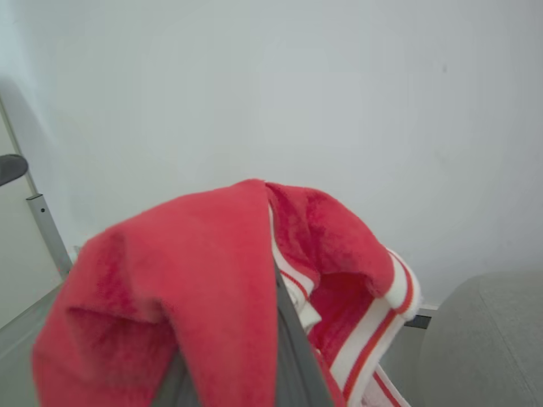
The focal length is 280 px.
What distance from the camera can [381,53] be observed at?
0.526 metres

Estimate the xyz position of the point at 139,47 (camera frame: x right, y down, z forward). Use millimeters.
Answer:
(-313, -369, 652)

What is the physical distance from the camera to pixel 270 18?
555 mm

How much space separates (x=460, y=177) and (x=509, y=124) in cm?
11.4

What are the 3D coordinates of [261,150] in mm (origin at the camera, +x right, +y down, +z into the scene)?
(-26, -124, 662)

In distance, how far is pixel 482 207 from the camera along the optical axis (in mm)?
571

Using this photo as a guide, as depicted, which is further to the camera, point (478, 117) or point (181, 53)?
point (181, 53)

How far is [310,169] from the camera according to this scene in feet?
2.117

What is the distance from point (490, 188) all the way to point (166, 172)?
2.463 ft

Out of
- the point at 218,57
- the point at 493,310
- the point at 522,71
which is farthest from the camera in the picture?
the point at 218,57

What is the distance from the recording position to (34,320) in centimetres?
70.7

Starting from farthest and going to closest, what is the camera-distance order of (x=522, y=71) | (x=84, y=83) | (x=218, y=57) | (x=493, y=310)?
(x=84, y=83)
(x=218, y=57)
(x=522, y=71)
(x=493, y=310)

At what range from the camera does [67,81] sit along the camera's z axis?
2.451 feet

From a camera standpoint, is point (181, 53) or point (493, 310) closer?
point (493, 310)

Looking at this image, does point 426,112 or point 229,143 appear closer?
point 426,112

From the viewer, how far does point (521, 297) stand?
33.2cm

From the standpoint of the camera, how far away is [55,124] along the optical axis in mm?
823

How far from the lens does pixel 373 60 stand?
0.535 metres

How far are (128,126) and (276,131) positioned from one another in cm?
42.2

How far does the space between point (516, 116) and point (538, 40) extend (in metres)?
0.115

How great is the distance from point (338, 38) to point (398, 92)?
14.9cm

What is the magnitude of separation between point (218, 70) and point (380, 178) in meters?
0.422

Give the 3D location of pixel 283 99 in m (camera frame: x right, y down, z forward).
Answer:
(0.023, -0.219, 0.604)
